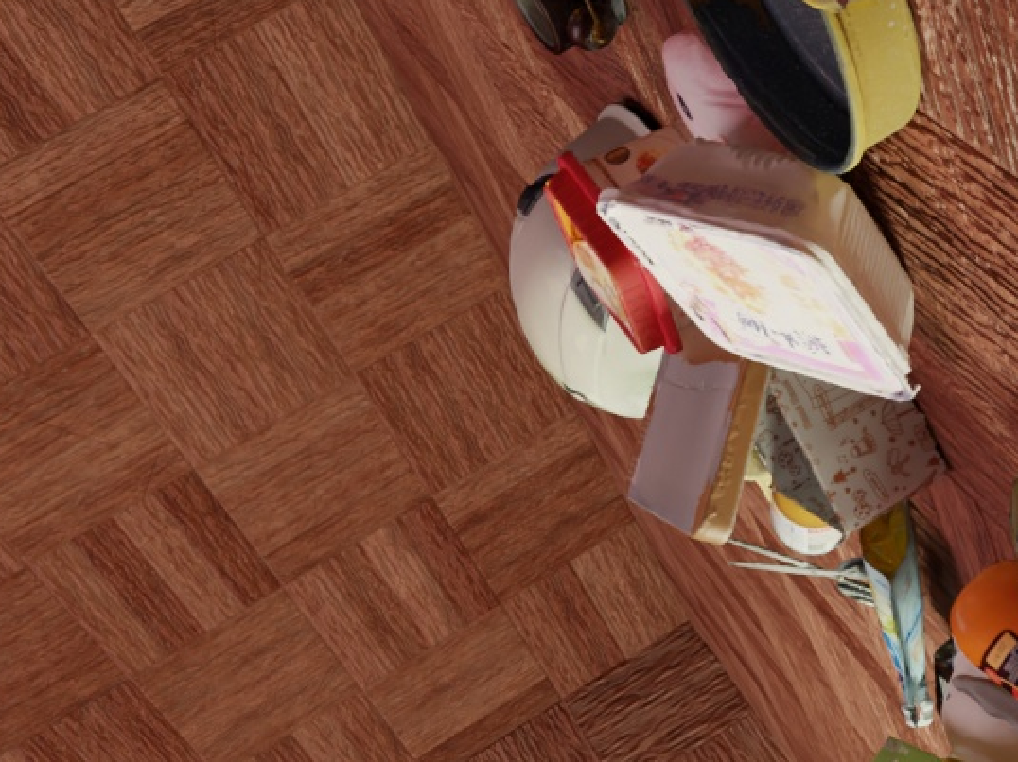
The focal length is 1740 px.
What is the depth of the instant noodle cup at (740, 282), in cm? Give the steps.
Opposite edges: (597, 207), (915, 304)
True span ≈ 17.2 cm
Apparent span = √((915 − 597)² + (304 − 207)²) = 332 px
Depth = focal length × true span / apparent span = 1740 × 17.2 / 332 = 90.1 cm
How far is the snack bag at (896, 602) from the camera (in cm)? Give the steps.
Opposite edges: (883, 514), (915, 729)
True span ≈ 15.8 cm
Apparent span = √((915 − 883)² + (729 − 514)²) = 217 px
Depth = focal length × true span / apparent span = 1740 × 15.8 / 217 = 126.7 cm
